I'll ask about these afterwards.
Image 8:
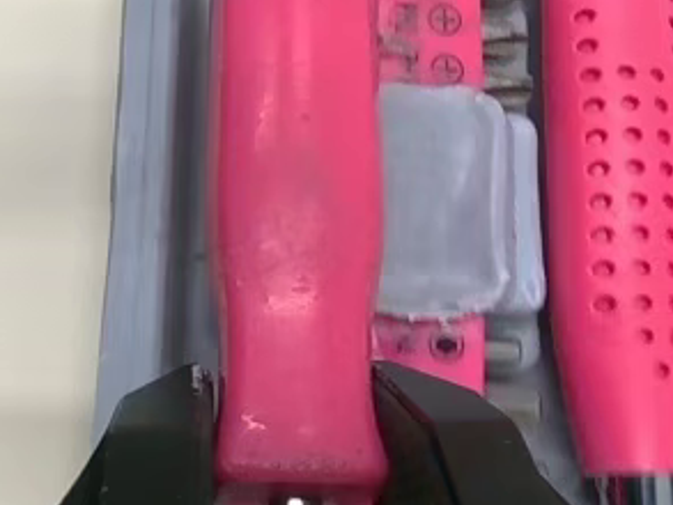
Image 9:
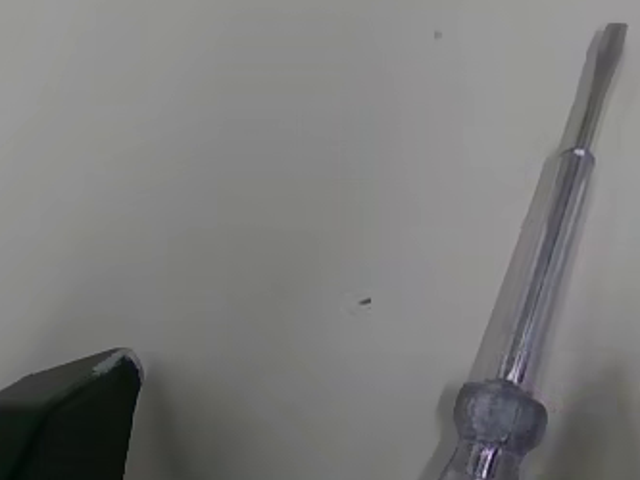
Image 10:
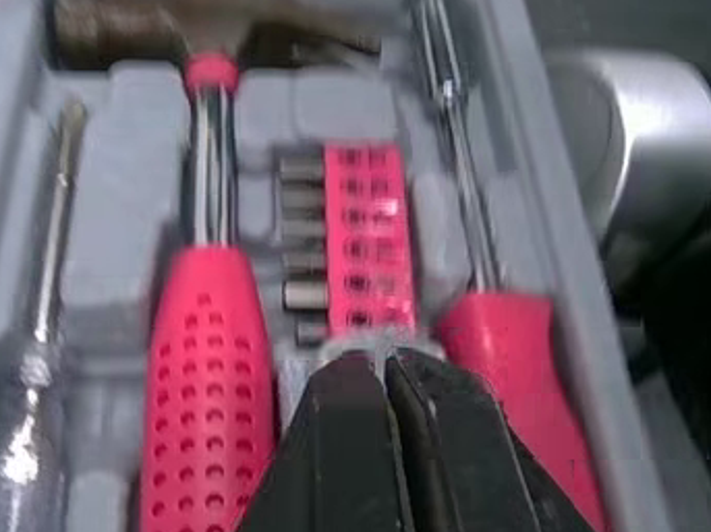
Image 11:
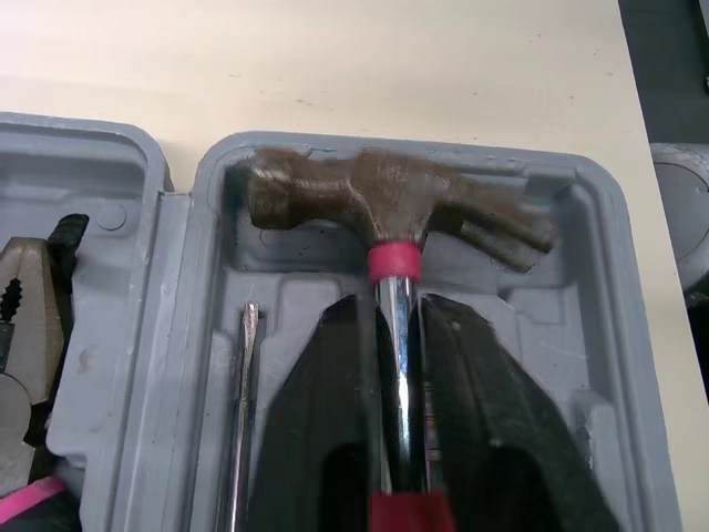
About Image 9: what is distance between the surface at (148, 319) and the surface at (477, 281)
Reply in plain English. Estimated: 0.048 meters.
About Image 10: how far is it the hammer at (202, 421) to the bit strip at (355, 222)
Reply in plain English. Straight line: 0.051 meters.
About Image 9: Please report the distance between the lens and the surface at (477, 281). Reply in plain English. 0.109 meters.
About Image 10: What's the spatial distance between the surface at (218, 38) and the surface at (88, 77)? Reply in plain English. Roughly 0.030 meters in a straight line.
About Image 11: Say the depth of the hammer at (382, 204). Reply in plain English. I'd estimate 0.101 meters.
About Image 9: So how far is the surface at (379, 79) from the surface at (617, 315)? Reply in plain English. Straight line: 0.051 meters.
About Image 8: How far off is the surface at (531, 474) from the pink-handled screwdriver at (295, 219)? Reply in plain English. It comes to 0.037 meters.
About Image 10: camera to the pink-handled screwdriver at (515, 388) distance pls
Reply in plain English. Somewhere near 0.139 meters.
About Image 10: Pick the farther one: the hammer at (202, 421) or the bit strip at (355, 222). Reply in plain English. I'd go with the bit strip.
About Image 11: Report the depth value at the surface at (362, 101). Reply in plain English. 0.147 meters.
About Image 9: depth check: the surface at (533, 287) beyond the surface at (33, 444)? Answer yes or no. yes
